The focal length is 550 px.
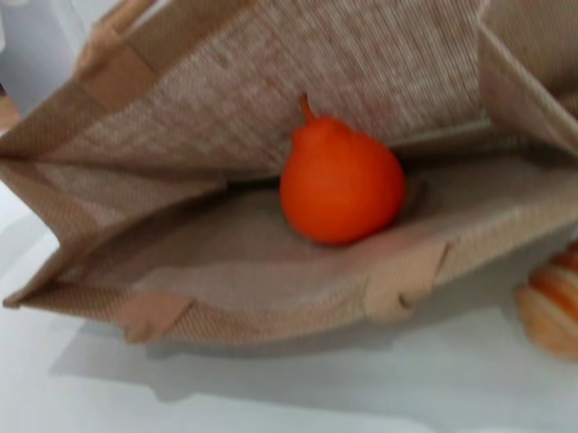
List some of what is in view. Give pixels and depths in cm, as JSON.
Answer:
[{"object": "striped orange-and-cream bread loaf", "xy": [551, 308], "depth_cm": 25.4}]

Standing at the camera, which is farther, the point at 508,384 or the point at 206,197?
the point at 206,197

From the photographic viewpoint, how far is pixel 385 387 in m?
0.279

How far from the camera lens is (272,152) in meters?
0.376

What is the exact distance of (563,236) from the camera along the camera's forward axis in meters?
0.331

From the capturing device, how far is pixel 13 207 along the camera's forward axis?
0.579 m

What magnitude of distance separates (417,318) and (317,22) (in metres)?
0.174

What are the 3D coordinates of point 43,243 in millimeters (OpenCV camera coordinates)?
(-228, 23, 500)

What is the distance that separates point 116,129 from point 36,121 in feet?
0.145

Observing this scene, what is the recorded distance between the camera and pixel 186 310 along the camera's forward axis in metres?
0.309

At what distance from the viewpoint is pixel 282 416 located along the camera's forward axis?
0.282 m

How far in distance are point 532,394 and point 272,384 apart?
0.130 m

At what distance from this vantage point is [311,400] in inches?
11.19

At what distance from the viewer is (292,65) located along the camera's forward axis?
318 millimetres

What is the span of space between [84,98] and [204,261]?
12.1cm

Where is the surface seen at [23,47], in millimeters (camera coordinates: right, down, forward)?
(-448, -282, 913)

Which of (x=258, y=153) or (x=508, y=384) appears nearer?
(x=508, y=384)
